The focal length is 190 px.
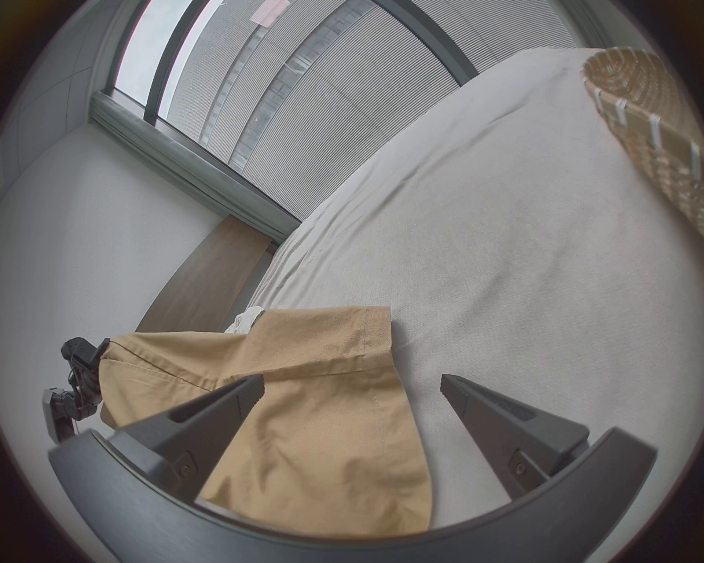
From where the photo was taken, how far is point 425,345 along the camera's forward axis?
0.141m

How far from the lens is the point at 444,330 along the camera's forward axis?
135 millimetres

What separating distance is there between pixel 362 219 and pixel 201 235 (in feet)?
4.137

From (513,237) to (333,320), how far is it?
18.0 cm

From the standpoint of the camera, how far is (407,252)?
0.225 m

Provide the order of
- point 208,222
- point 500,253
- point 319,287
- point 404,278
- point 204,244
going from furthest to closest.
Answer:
point 208,222
point 204,244
point 319,287
point 404,278
point 500,253

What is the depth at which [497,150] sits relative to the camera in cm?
18.3

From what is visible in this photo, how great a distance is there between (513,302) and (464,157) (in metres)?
0.253

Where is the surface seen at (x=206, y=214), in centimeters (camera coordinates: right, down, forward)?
(-108.2, -50.9, 115.2)

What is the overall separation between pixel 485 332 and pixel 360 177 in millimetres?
752

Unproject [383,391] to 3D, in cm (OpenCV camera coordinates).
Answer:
(2.6, 8.8, 14.1)

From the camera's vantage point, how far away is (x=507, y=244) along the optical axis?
12.7cm

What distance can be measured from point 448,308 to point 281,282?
595 mm

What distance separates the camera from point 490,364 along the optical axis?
9.6 centimetres

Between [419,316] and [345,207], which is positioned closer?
[419,316]

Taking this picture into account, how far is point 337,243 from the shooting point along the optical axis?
42.9 centimetres

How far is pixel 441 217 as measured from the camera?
208 mm

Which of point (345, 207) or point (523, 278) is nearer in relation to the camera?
point (523, 278)

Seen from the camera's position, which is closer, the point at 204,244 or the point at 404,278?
the point at 404,278

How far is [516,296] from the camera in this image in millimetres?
103

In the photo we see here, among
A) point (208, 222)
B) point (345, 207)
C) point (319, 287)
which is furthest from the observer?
point (208, 222)

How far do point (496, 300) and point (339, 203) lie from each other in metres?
0.660

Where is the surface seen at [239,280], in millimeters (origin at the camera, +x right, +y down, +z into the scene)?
(-702, -15, 1084)
